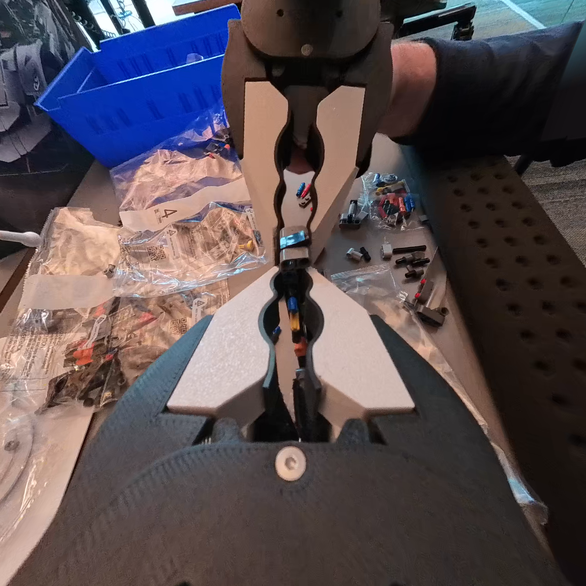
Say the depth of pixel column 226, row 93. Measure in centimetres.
Maybe 13.6 cm.
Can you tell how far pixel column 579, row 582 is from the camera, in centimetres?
Its depth is about 12.5 cm.
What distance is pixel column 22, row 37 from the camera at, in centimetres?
It's 34.0 cm away.
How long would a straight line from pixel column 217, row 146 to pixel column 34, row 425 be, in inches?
14.8 in
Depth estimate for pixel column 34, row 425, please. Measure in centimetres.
Estimated at 21.4 cm.
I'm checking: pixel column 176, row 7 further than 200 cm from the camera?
no
